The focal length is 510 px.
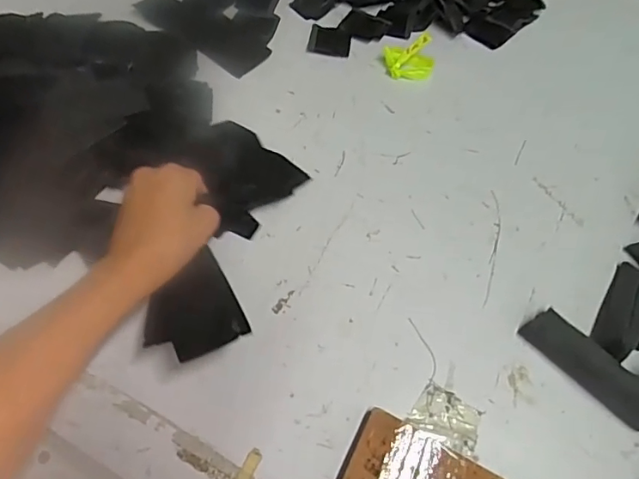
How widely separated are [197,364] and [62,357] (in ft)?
0.41

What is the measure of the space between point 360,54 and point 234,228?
0.28 metres

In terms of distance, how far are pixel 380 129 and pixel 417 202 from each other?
0.10 m

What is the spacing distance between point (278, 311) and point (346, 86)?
0.28 meters

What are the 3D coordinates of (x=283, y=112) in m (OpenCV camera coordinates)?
(-0.038, -0.134, 0.541)

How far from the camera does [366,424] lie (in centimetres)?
37.4

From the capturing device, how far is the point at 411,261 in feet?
1.52

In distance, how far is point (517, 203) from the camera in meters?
0.52

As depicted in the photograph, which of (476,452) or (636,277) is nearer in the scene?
(476,452)

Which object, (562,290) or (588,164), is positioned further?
(588,164)

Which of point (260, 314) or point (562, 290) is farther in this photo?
point (562, 290)

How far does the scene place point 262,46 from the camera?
58.3 cm

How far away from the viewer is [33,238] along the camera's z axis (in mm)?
416

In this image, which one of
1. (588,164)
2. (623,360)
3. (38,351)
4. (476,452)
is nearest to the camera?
(38,351)

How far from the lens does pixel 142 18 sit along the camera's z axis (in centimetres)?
57.9

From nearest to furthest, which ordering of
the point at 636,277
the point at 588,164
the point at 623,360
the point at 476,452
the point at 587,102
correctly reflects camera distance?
the point at 476,452, the point at 623,360, the point at 636,277, the point at 588,164, the point at 587,102

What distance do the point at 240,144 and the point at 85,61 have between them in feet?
0.59

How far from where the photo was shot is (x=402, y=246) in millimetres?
472

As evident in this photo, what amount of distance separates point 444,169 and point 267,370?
10.72 inches

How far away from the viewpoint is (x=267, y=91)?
21.73 inches

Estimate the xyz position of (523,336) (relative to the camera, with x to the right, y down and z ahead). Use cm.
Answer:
(16.8, 8.0, 44.1)

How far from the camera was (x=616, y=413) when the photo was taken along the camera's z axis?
0.41m

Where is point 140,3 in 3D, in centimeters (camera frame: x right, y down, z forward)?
(-21.3, -28.1, 59.4)
